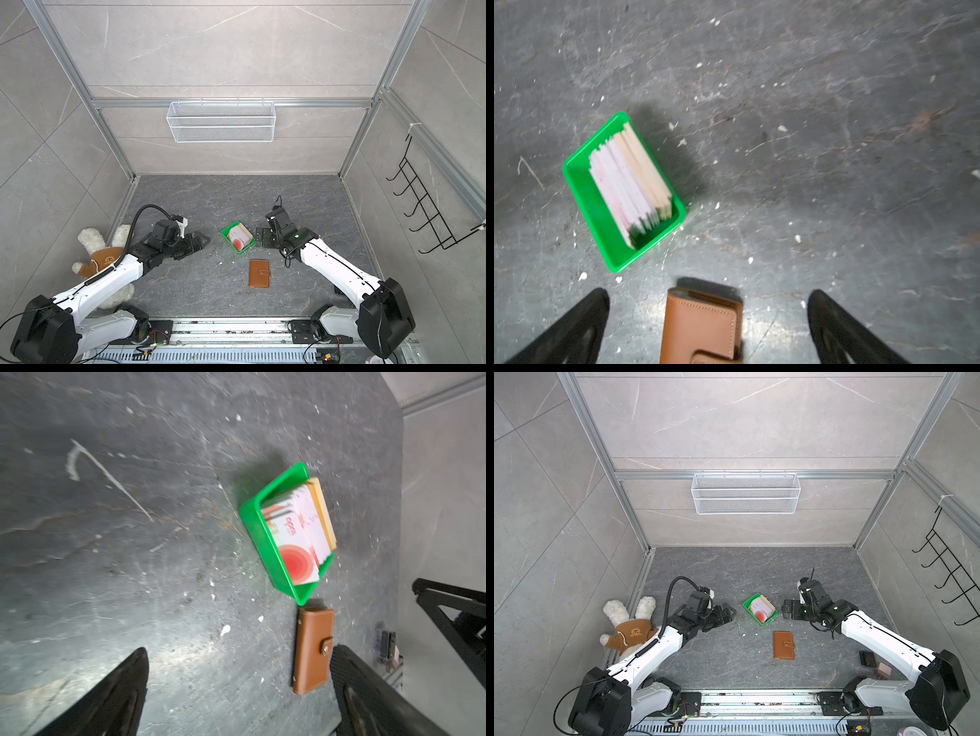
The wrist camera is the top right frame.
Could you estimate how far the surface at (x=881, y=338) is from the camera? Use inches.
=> I'd estimate 7.6 in.
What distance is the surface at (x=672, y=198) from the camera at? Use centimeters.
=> Depth: 18.0 cm.
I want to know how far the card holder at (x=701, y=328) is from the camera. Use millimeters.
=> I'd say 193 mm.
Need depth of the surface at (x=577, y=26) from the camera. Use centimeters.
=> 27.1 cm.
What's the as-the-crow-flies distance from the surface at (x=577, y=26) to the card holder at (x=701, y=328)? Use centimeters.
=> approx 40.9 cm
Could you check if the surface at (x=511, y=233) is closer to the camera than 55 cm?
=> Yes
